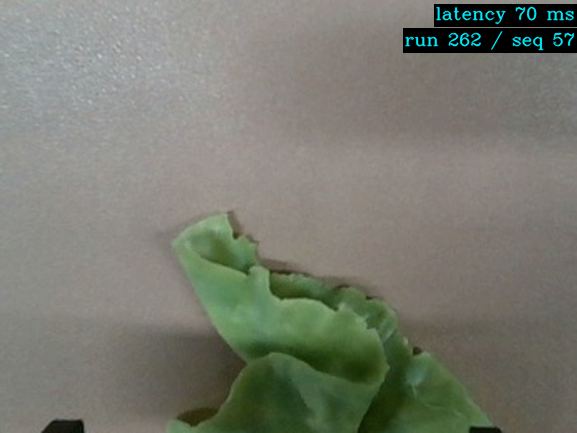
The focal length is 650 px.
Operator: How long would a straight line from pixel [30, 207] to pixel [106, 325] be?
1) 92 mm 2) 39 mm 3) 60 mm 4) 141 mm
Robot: 2) 39 mm
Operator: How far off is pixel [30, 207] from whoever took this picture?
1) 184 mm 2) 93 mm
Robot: 1) 184 mm
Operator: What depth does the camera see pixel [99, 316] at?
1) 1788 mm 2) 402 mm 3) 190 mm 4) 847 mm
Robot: 3) 190 mm
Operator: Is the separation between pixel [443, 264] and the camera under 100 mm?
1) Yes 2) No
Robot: 2) No
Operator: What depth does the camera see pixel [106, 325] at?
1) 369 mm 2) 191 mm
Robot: 2) 191 mm
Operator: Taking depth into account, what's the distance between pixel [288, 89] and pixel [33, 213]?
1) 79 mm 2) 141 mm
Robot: 1) 79 mm
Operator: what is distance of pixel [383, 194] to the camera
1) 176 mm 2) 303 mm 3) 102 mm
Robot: 1) 176 mm
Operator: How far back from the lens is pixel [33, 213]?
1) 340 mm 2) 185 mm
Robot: 2) 185 mm
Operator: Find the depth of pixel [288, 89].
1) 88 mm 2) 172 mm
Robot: 2) 172 mm
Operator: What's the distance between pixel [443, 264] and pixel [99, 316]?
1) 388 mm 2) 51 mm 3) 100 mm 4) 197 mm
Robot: 3) 100 mm
